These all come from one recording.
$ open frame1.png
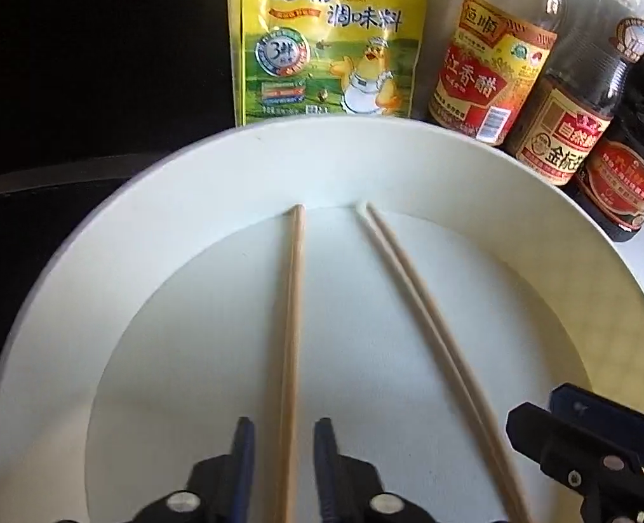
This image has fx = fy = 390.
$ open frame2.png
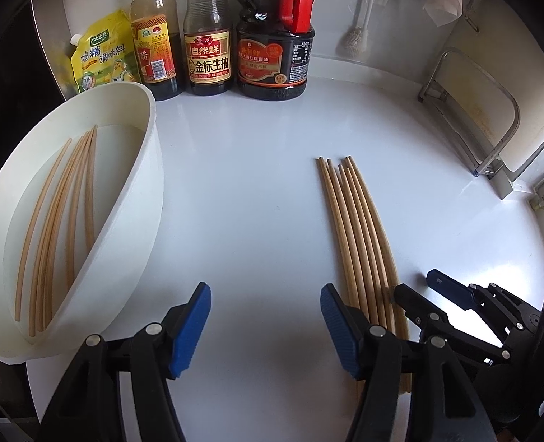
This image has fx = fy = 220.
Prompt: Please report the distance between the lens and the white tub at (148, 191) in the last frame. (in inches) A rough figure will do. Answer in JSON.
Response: {"value_in": 5}

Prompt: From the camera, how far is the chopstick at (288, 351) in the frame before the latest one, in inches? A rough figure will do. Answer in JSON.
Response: {"value_in": 7}

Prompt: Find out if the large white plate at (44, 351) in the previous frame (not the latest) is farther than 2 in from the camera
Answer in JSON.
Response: {"value": true}

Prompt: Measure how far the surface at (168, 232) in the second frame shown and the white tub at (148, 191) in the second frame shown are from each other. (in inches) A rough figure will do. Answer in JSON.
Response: {"value_in": 2}

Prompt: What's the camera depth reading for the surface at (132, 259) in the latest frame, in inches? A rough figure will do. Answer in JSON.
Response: {"value_in": 4}

